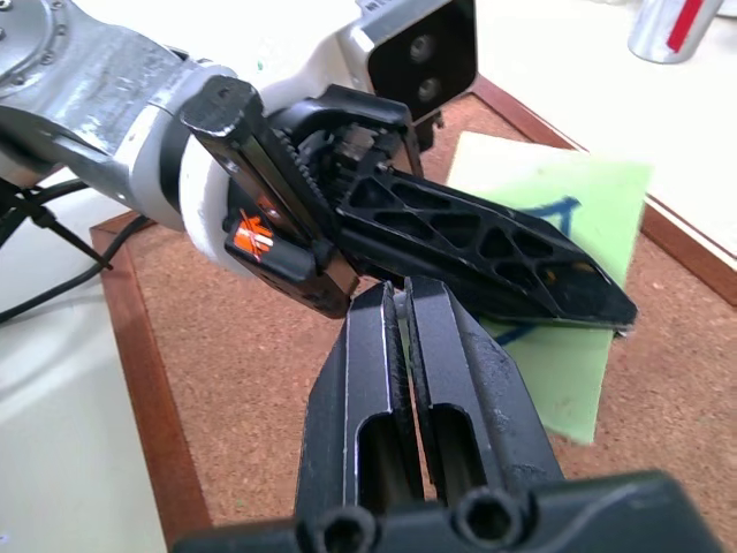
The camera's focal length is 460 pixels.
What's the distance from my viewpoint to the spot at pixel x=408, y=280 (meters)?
Its depth is about 0.116 meters.
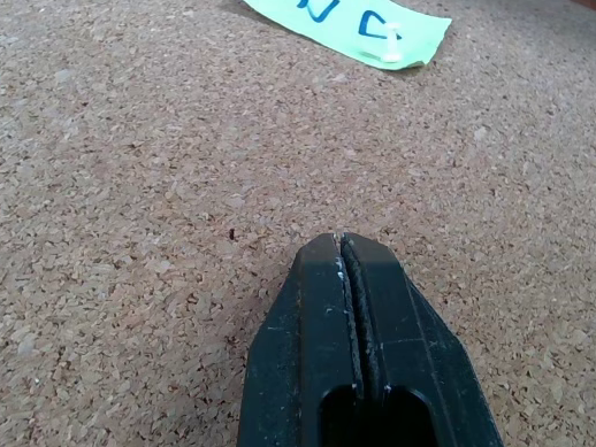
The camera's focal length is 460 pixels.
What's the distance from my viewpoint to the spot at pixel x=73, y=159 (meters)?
Its depth is about 0.115 meters.
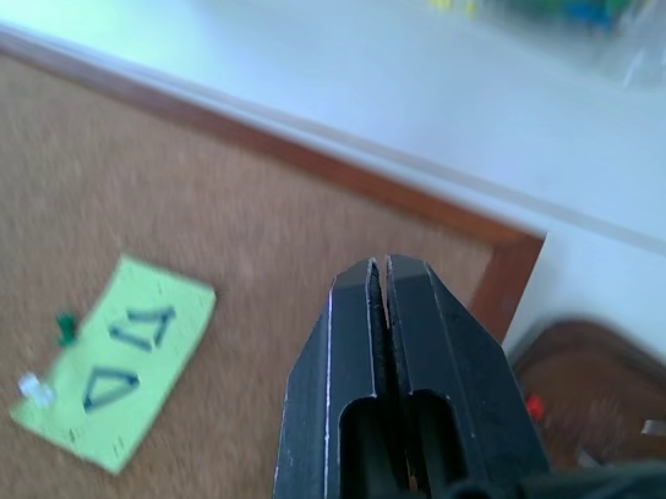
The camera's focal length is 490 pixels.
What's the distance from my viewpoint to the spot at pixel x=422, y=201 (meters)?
Its depth is about 0.231 meters.
